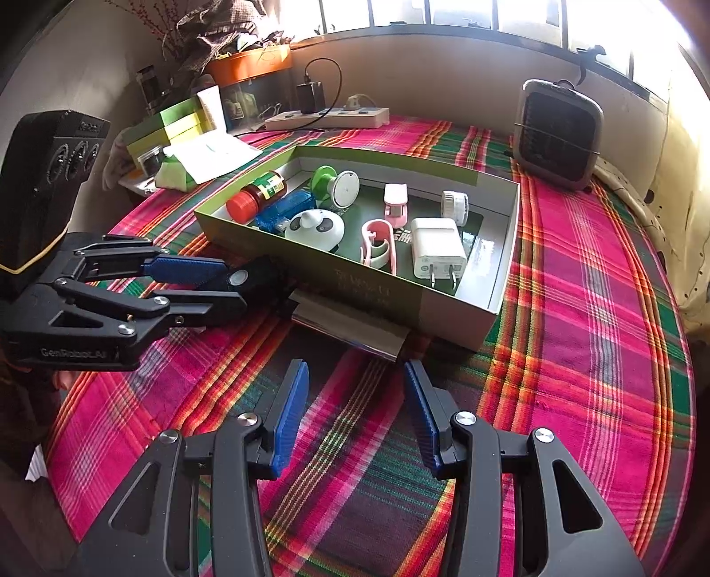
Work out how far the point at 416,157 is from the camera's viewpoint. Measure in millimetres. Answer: 219
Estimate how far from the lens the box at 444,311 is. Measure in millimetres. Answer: 127
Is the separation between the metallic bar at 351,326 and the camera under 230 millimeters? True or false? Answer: True.
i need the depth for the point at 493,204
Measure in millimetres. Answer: 208
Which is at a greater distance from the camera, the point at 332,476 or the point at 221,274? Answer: point at 221,274
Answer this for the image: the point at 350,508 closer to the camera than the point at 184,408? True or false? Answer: True.
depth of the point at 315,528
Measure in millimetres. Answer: 87
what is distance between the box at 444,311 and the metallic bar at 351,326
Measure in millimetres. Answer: 50
